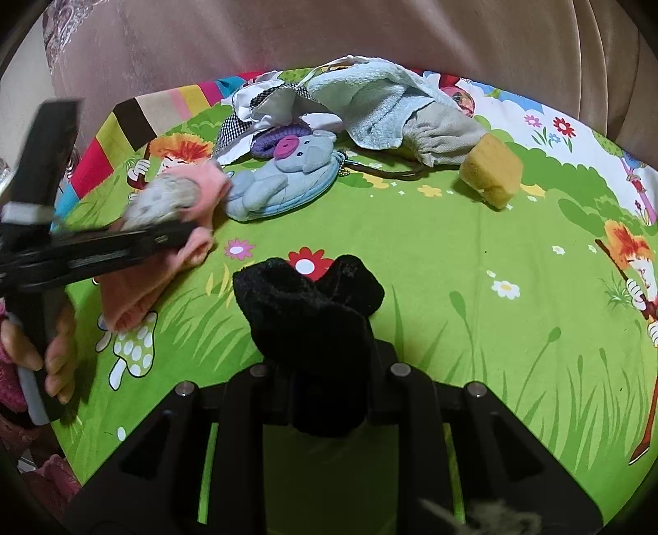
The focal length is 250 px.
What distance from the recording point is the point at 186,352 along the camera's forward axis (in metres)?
0.127

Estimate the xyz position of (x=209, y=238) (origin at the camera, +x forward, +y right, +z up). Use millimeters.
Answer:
(174, -93, 14)

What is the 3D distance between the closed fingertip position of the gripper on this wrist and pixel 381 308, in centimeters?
2.8

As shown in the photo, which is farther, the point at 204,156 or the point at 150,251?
the point at 204,156

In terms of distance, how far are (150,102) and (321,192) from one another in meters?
0.348

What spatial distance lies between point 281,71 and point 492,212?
461 mm

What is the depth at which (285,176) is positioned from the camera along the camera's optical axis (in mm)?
196

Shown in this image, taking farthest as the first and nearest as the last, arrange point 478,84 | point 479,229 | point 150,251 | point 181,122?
1. point 181,122
2. point 478,84
3. point 479,229
4. point 150,251

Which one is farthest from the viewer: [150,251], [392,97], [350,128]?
[350,128]

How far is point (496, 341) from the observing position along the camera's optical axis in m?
0.110

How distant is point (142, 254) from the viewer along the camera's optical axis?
0.120 m

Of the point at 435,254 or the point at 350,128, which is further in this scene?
the point at 350,128

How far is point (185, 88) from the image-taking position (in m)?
0.317

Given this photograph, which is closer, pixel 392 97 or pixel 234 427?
pixel 234 427

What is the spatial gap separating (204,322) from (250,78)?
479 mm

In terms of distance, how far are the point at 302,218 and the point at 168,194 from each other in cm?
10.5

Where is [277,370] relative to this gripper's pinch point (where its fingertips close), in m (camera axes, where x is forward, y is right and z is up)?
(-0.047, -0.021, -0.004)

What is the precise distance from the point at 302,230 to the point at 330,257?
0.035 metres

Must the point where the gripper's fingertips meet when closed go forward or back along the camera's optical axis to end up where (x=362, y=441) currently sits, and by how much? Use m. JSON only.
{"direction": "back", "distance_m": 0.038}

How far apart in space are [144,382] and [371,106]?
298 mm

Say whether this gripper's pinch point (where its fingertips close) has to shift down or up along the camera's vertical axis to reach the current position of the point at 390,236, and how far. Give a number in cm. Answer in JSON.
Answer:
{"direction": "up", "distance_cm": 5.1}

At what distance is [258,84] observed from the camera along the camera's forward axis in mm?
251

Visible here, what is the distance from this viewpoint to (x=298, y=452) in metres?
0.090

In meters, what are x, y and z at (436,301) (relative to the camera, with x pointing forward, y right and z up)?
(0.132, 0.059, -0.025)

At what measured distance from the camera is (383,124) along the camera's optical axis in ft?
0.710

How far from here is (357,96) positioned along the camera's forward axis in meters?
0.206

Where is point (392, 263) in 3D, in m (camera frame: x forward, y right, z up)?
(0.155, 0.037, -0.004)
